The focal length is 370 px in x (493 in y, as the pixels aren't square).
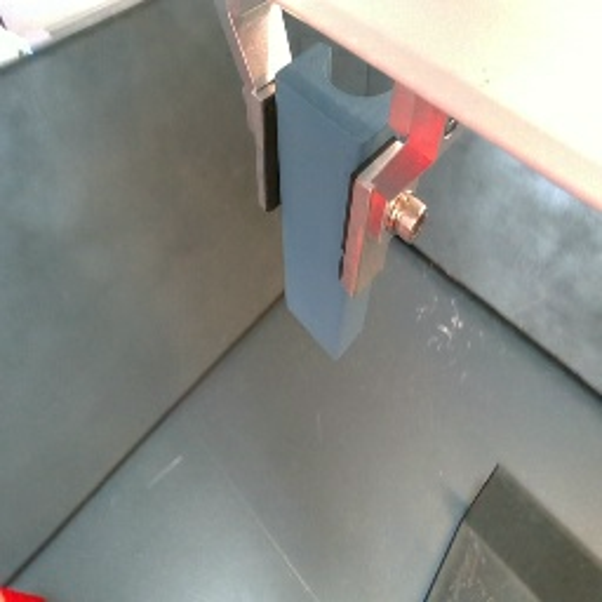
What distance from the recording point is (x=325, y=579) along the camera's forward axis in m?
0.253

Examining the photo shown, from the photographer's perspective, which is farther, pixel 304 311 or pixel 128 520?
pixel 128 520

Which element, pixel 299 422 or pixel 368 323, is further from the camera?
pixel 368 323

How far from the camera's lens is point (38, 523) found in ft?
0.827

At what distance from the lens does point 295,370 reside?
0.326 m

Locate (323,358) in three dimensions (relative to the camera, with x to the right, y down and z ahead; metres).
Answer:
(0.026, 0.037, 0.331)

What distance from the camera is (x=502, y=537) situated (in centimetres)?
25.3

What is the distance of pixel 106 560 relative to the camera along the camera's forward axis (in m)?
0.256

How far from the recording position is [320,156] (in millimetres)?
127

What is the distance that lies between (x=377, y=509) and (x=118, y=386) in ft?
0.677

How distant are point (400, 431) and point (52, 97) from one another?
12.50 inches

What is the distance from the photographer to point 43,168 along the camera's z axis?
0.247 metres

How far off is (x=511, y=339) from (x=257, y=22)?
324 mm

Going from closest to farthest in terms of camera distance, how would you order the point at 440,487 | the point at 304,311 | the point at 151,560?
the point at 304,311 → the point at 151,560 → the point at 440,487

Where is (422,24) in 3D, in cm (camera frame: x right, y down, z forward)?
(2.5, -4.1, 7.1)

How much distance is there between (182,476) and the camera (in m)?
0.283

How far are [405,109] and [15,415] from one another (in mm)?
276

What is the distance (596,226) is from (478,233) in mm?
90

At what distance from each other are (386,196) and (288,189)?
0.054 m

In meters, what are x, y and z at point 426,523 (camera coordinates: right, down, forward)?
(0.098, 0.122, 0.270)

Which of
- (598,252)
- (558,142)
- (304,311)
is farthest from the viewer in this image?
(598,252)

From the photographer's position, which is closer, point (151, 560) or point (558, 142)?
point (558, 142)

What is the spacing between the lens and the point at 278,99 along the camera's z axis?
0.426ft
